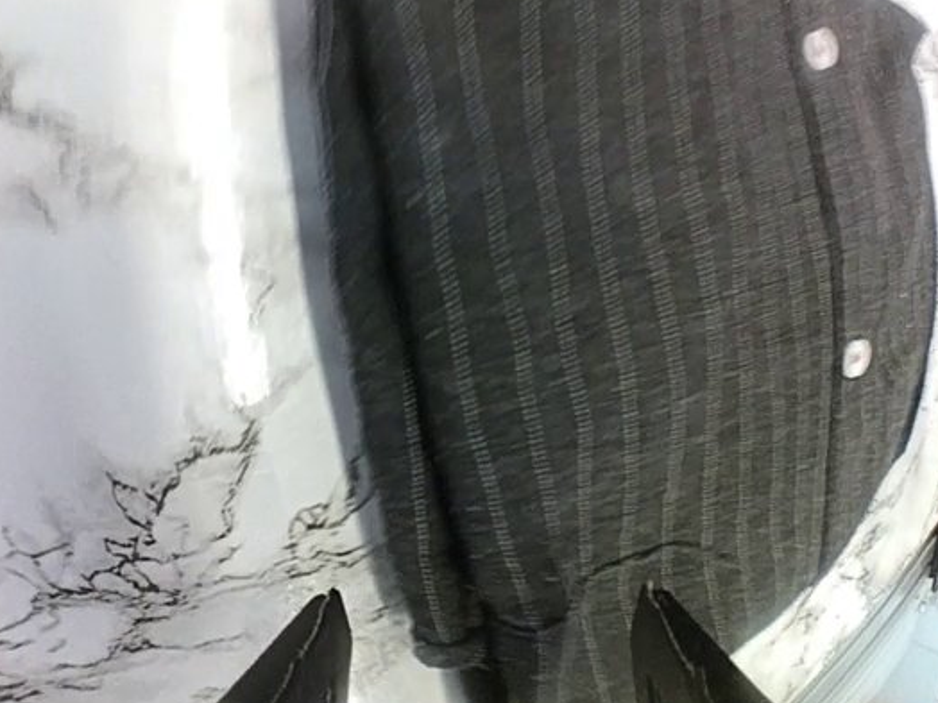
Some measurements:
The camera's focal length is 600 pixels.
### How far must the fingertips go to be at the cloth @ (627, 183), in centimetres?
8.4 cm

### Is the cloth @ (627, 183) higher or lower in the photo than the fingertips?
Higher

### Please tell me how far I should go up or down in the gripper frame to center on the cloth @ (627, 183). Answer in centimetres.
Up by 6.3 cm

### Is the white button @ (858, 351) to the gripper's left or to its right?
Right

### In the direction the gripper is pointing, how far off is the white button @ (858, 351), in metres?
0.072 m

